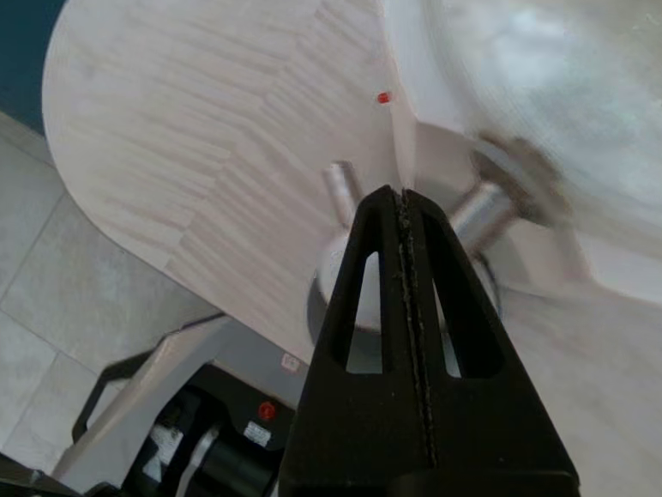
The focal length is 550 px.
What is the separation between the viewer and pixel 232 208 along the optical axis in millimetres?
426

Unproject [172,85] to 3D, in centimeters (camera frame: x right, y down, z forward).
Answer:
(-12.6, -13.0, 44.0)

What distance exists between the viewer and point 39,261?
1344mm

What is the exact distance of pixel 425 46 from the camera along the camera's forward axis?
158mm

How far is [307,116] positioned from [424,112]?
27.6cm

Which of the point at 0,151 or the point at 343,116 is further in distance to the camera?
the point at 0,151

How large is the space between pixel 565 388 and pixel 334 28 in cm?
31.4

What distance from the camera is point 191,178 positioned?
1.420 ft

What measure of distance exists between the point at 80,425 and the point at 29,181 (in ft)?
2.091

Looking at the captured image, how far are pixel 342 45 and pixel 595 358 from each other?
29.3 cm

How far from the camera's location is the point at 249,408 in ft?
3.196

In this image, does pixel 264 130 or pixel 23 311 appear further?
pixel 23 311

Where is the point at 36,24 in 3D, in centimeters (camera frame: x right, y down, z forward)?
(-41.6, -31.6, 77.7)

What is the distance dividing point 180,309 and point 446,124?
1186mm

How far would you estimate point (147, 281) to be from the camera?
1.285 m

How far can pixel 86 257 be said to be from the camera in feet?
4.328

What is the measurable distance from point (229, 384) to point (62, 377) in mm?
570

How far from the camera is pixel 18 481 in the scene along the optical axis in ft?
1.703

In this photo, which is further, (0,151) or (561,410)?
(0,151)

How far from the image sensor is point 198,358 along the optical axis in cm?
98.8

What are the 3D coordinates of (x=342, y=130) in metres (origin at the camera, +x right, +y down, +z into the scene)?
(0.009, -0.089, 0.417)
